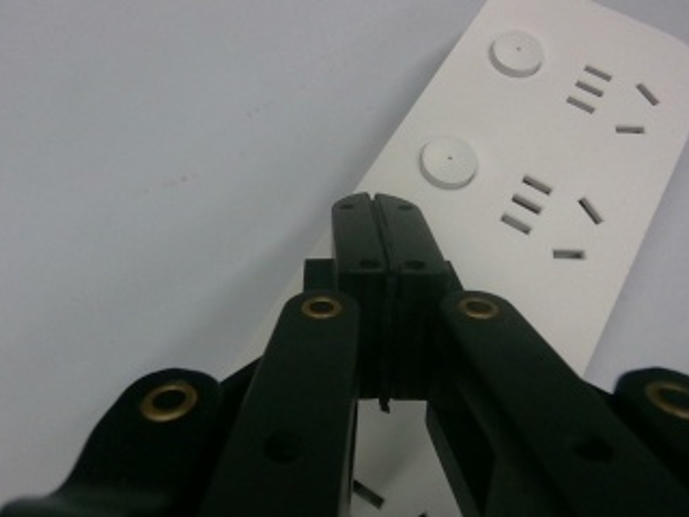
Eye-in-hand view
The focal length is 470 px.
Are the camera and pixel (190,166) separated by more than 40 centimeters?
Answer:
nope
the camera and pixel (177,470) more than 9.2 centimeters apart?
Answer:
nope
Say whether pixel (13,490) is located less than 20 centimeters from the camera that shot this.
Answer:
yep
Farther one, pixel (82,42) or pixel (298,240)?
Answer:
pixel (82,42)
